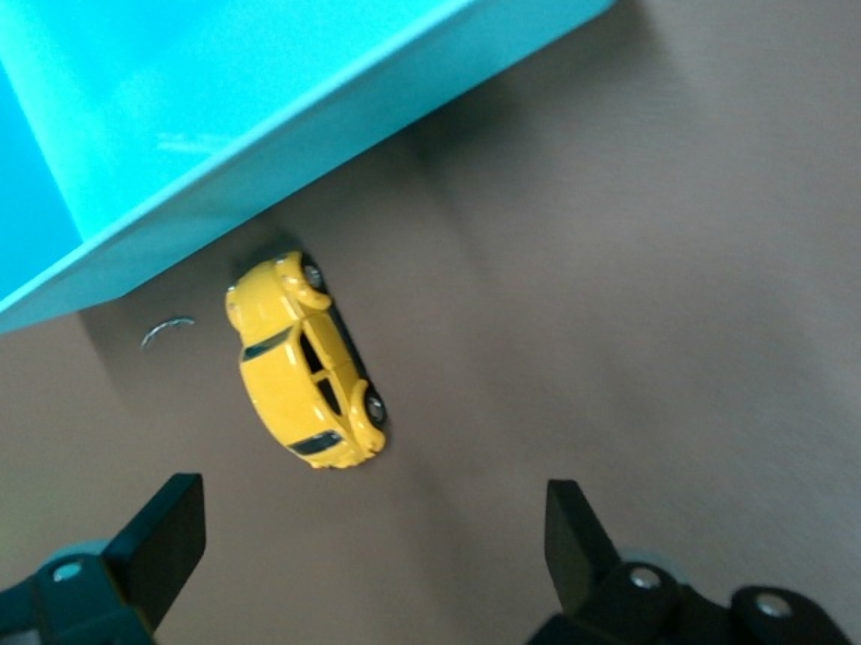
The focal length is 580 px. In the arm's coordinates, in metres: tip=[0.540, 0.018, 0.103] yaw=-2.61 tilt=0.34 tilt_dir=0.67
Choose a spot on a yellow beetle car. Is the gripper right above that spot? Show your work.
Yellow beetle car: at (312, 396)
Where the gripper would land: (470, 393)
Error right in the picture ≈ -0.061 m
Error up in the picture ≈ 0.005 m
Picture right, in the arm's axes = (cos(yaw), sin(yaw)) = (cos(-2.61), sin(-2.61)) = (-0.862, -0.507)
Picture up, in the arm's axes = (-sin(yaw), cos(yaw)) = (0.507, -0.862)
Move = error right × picture right + error up × picture up = -0.061 × (-0.862, -0.507) + 0.005 × (0.507, -0.862) = (0.055, 0.027) m
Goal = tip + move = (0.540, 0.018) + (0.055, 0.027) = (0.595, 0.045) m
Length of the move = √(0.055² + 0.027²) = 0.061 m
Lined up (within 0.02 m)? 0.061 ≥ 0.02, so no
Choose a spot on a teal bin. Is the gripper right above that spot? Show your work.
Teal bin: at (140, 83)
Where the gripper would land: (470, 393)
Error right in the picture ≈ -0.177 m
Error up in the picture ≈ 0.155 m
Picture right, in the arm's axes = (cos(yaw), sin(yaw)) = (cos(-2.61), sin(-2.61)) = (-0.862, -0.507)
Picture up, in the arm's axes = (-sin(yaw), cos(yaw)) = (0.507, -0.862)
Move = error right × picture right + error up × picture up = -0.177 × (-0.862, -0.507) + 0.155 × (0.507, -0.862) = (0.231, -0.044) m
Goal = tip + move = (0.540, 0.018) + (0.231, -0.044) = (0.771, -0.026) m
Length of the move = √(0.231² + (-0.044)²) = 0.235 m
Lined up (within 0.02 m)? 0.235 ≥ 0.02, so no
